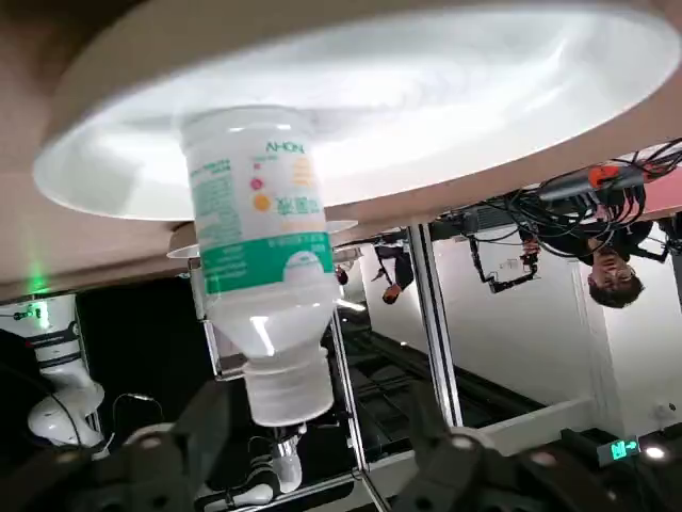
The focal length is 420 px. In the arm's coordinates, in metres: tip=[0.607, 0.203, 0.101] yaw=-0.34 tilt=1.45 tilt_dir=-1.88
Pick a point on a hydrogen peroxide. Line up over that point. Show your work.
Hydrogen peroxide: at (261, 268)
Spot straight below the gripper: (321, 396)
Offset right in the picture ≈ -0.007 m
Offset up in the picture ≈ 0.025 m
Picture right, in the arm's axes = (cos(yaw), sin(yaw)) = (cos(-0.34), sin(-0.34)) = (0.943, -0.333)
Picture up, in the arm's axes = (-sin(yaw), cos(yaw)) = (0.333, 0.943)
Move = offset right × picture right + offset up × picture up = -0.007 × (0.943, -0.333) + 0.025 × (0.333, 0.943) = (0.002, 0.026) m
New position = tip + move = (0.607, 0.203) + (0.002, 0.026) = (0.609, 0.229) m
Distance to move = √(0.002² + 0.026²) = 0.026 m
Already lined up (within 0.02 m)? 0.026 ≥ 0.02, so no
